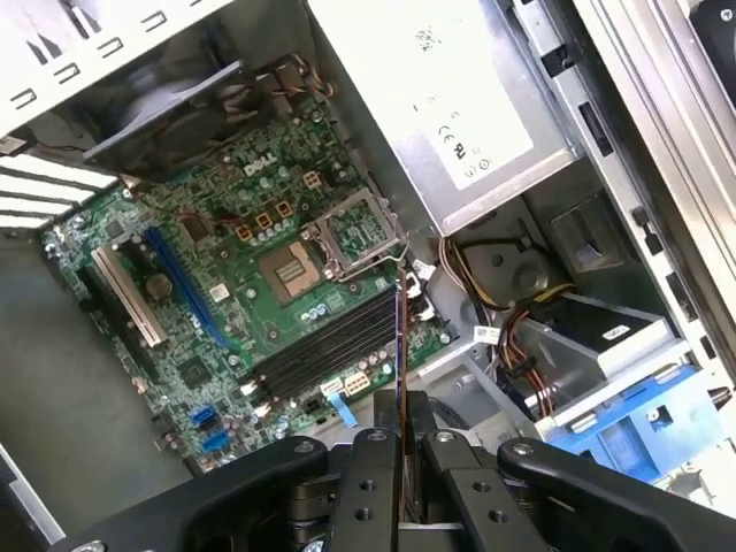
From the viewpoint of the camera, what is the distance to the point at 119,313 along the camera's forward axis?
360mm

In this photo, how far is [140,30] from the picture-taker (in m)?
0.196

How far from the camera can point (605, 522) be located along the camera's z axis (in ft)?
0.284

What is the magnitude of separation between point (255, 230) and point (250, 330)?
8.1 cm

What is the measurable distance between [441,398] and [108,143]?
12.07 inches

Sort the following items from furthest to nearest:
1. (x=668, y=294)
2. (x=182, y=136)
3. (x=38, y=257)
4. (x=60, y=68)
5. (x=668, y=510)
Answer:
(x=38, y=257) > (x=182, y=136) > (x=668, y=294) > (x=60, y=68) > (x=668, y=510)

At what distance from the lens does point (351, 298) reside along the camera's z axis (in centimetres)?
36.9

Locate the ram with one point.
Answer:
(399, 346)

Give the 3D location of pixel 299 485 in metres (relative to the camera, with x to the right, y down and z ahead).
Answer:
(-0.016, 0.046, 0.102)

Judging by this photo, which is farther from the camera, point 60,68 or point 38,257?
point 38,257

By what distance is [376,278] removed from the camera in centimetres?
36.8

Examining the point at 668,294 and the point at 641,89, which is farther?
the point at 641,89

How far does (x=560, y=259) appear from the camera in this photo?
0.371 m

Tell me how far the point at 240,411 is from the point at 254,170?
196mm

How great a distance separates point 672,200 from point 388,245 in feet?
0.601

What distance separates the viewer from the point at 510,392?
1.178 feet

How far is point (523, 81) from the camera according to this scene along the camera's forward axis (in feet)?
0.712

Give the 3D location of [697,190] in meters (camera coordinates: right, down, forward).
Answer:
(0.281, -0.078, 0.385)
